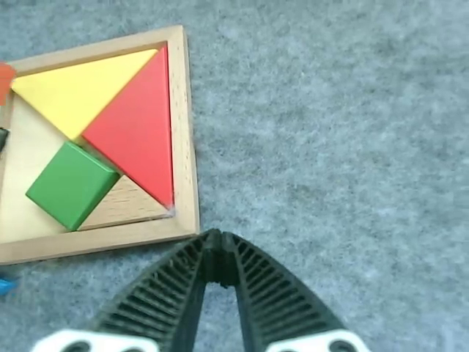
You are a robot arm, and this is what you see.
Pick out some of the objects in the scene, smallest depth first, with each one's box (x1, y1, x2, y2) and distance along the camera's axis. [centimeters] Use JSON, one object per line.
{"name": "black plastic part", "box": [89, 230, 344, 352], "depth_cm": 8.9}
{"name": "wooden triangle block", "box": [78, 176, 170, 230], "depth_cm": 15.4}
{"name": "blue block", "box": [0, 279, 17, 296], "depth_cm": 15.5}
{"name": "green block", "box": [26, 142, 119, 231], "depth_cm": 16.2}
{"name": "red triangle block", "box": [82, 47, 174, 208], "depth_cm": 16.4}
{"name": "wooden puzzle tray", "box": [0, 26, 199, 265], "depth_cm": 16.8}
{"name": "yellow triangle block", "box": [12, 49, 157, 141], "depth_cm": 17.8}
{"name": "black plastic part", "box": [0, 128, 10, 153], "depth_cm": 18.3}

